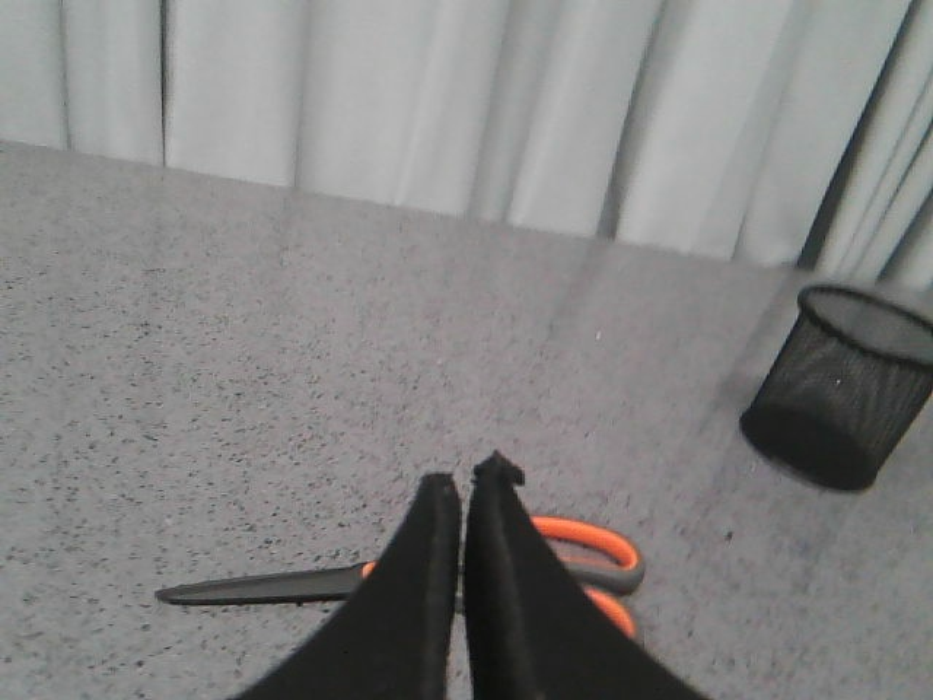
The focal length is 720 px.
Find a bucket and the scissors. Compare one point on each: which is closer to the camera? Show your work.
Bucket: pixel (849, 385), depth ≈ 39.4 cm
Scissors: pixel (279, 588), depth ≈ 27.7 cm
Compare the depths: 27.7 < 39.4
Closer to the camera: scissors
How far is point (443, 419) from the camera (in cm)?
39.8
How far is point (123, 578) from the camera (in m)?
0.271
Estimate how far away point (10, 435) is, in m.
0.318
